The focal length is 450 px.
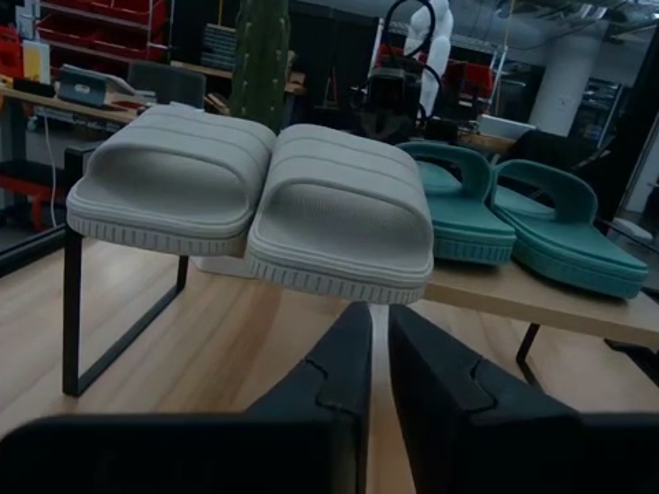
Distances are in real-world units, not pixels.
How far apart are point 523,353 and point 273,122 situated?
0.42m

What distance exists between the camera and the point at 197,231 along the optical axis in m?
0.21

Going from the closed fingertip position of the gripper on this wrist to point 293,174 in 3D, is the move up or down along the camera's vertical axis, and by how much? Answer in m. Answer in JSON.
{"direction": "up", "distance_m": 0.054}

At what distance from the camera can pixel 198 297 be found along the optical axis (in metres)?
0.50

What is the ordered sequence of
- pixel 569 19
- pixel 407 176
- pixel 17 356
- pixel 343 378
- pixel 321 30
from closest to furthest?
pixel 343 378
pixel 407 176
pixel 17 356
pixel 569 19
pixel 321 30

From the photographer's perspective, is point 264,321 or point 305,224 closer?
point 305,224

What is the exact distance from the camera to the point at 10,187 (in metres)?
2.67

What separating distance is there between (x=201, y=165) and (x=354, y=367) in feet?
0.60

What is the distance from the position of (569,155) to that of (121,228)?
7.748ft

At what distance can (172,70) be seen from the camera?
3037mm

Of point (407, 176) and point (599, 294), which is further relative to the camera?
point (599, 294)

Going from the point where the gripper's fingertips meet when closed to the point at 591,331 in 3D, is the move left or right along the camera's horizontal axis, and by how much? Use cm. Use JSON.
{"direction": "right", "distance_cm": 14.2}

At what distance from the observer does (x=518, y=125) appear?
2.51 metres

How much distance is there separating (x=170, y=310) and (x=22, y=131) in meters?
3.06

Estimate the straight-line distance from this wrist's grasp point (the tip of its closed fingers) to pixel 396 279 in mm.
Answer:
96

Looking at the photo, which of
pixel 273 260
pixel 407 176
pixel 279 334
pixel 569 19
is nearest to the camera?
pixel 273 260

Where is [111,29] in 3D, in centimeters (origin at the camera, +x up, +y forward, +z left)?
(241.5, 496.9, 241.6)

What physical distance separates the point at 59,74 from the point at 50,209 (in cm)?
85.2

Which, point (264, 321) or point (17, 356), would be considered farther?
point (264, 321)

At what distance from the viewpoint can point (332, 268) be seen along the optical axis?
20.0 cm

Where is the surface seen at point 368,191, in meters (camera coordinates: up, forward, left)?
(0.026, 0.211, -0.019)

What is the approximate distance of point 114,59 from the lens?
4.99 meters

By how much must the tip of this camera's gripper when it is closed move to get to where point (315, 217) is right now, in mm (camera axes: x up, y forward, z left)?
(34, 100, 19)

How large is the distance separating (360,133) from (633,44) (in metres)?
5.07

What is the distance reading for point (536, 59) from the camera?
4.39 m

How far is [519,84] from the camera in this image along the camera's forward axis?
4.46m

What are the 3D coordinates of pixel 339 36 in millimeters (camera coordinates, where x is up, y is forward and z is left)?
(2532, 5350, -124)
